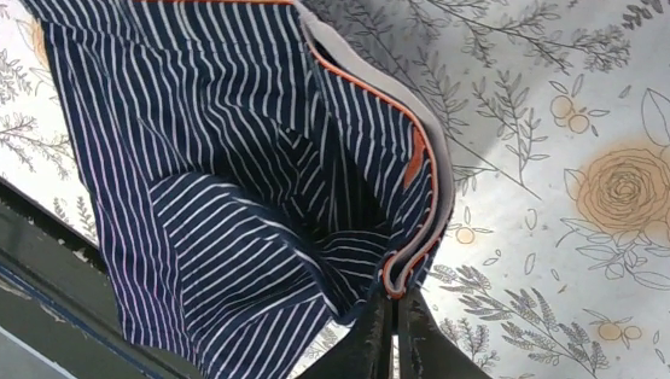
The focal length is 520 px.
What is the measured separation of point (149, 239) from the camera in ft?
1.07

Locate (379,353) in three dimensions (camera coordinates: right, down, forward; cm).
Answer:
(0.8, 2.9, 9.1)

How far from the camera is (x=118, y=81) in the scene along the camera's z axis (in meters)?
0.29

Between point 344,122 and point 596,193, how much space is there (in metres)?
0.12

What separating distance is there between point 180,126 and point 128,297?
13.5 centimetres

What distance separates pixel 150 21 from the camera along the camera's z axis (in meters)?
0.26

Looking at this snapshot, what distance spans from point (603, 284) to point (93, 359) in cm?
36.0

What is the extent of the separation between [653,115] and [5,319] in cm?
45.6

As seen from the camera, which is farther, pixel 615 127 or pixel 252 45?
pixel 252 45

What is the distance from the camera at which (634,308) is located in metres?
0.24

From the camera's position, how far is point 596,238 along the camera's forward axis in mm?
230

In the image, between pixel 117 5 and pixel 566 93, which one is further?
pixel 117 5

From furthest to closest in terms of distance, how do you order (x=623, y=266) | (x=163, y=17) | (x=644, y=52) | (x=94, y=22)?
1. (x=94, y=22)
2. (x=163, y=17)
3. (x=623, y=266)
4. (x=644, y=52)

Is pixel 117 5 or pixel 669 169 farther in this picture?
pixel 117 5

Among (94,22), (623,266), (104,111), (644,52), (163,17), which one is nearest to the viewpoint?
(644,52)

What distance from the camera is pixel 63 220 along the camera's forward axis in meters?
0.36

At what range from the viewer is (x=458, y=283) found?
0.27 metres

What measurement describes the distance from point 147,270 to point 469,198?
0.21 meters

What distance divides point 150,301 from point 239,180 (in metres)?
0.12

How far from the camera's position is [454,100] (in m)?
0.23

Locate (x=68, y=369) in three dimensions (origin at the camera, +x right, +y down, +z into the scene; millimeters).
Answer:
(-205, 141, 420)

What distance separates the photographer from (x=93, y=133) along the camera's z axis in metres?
0.31

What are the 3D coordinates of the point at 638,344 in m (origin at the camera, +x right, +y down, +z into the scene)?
(0.154, 0.078, 0.243)
